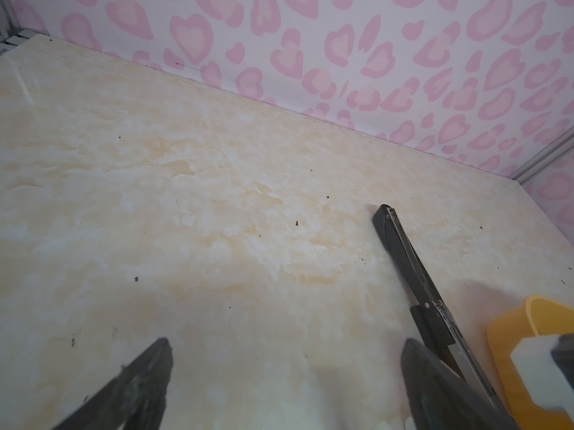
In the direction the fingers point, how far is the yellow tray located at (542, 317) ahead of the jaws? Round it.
Approximately 16 cm
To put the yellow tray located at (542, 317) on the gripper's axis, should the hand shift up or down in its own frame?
Down
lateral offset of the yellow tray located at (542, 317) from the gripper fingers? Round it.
Right 34 cm
